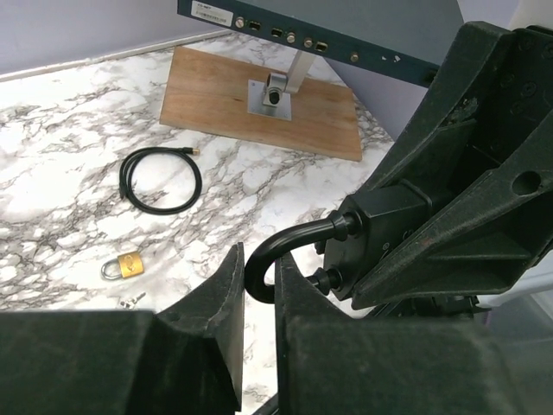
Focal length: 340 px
Side of the brass padlock near (131, 267) with respect to the end effector: left or right? -> left
The brass padlock near (131, 267): how far in front of the fingers, along the direction the hand points? In millimeters, please. Leave out the unit. -> 185
